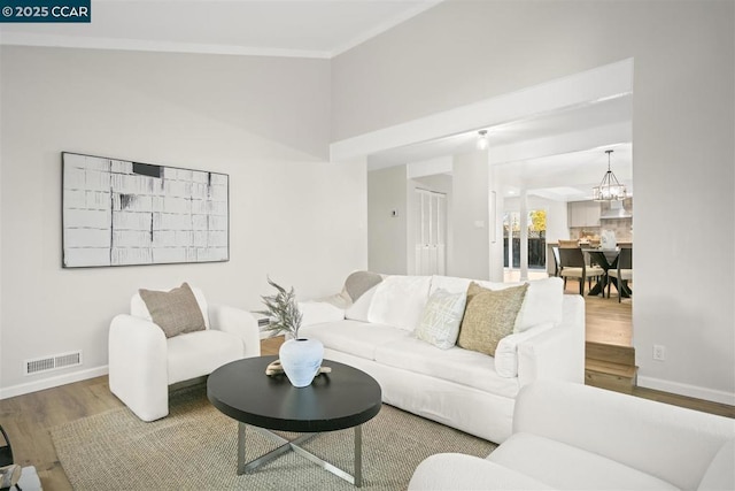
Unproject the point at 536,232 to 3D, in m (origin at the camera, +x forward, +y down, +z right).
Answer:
(13.04, -0.40, 5.30)

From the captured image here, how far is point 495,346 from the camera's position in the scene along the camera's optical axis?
2.40 m

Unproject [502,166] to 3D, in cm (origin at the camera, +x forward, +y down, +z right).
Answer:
(746, -142, 242)

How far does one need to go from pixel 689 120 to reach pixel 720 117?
0.16m

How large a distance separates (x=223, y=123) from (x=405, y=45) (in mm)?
2141

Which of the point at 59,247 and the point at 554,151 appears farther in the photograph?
the point at 554,151

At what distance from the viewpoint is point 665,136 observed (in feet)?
9.77

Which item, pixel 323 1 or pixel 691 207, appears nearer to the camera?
pixel 691 207

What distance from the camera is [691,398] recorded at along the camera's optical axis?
2857 millimetres

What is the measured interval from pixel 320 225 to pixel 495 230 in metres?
3.47

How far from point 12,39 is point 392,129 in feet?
11.0

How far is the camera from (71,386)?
324 cm

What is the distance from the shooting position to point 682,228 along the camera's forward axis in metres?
2.91

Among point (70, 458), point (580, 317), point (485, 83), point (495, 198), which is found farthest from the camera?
point (495, 198)

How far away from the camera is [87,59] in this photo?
136 inches

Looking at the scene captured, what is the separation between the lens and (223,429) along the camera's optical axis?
2445 mm

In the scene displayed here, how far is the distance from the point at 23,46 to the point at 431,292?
3.61 meters

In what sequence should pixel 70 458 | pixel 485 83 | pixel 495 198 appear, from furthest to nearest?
1. pixel 495 198
2. pixel 485 83
3. pixel 70 458

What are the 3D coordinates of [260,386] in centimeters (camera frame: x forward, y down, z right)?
(202, 68, -52)

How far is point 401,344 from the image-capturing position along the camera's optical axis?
275cm

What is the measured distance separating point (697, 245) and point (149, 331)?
12.0 ft

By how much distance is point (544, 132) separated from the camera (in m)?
5.90

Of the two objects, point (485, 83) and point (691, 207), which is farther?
point (485, 83)
